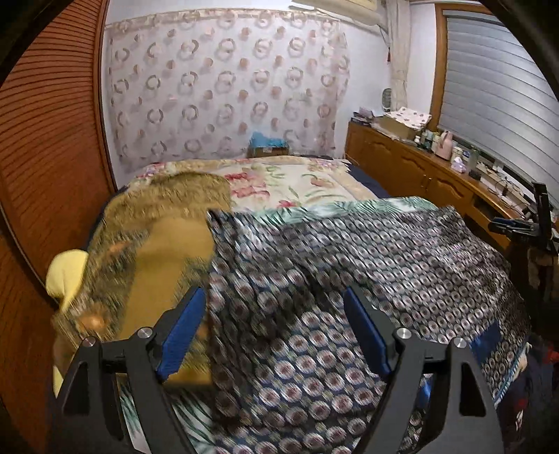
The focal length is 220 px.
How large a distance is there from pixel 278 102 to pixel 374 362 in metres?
2.010

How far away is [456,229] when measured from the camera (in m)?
0.340

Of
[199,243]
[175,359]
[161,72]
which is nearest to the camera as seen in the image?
[175,359]

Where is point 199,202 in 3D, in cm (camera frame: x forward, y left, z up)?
(26.3, 9.4, 4.3)

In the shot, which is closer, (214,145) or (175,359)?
(175,359)

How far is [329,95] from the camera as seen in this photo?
168.3cm

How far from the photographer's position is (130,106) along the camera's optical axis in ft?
4.297

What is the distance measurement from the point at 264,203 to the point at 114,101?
68.56 inches

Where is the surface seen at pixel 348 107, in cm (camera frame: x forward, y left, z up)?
(181.0, -76.5, 129.8)

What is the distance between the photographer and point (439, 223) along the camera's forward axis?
35.9 centimetres

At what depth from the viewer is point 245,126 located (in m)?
1.731

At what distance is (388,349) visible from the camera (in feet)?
0.203

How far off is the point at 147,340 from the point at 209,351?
0.096 metres

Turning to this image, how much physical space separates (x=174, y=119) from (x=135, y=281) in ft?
6.018

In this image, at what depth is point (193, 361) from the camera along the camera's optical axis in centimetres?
13.7

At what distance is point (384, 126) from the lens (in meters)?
1.535

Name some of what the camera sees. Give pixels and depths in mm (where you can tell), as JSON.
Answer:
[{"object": "brown-gold cloth", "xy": [157, 251], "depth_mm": 199}, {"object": "slatted wooden door", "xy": [45, 140]}]

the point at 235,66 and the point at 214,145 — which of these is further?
the point at 214,145
